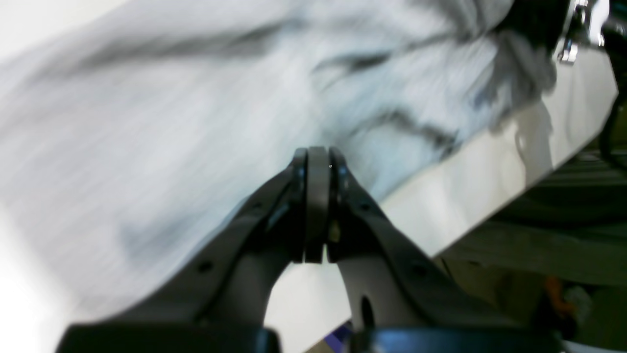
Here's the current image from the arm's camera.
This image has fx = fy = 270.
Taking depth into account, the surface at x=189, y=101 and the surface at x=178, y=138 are 26 mm apart.
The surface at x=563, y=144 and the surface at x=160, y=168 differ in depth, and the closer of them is the surface at x=160, y=168.
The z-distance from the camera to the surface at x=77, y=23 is 148 mm.
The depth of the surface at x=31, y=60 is 138 mm.
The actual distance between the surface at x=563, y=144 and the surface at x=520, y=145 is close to 102 mm.
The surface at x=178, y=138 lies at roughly 169 mm from the camera.
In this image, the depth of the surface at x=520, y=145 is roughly 324 mm.
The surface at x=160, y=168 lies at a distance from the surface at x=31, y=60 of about 83 mm.
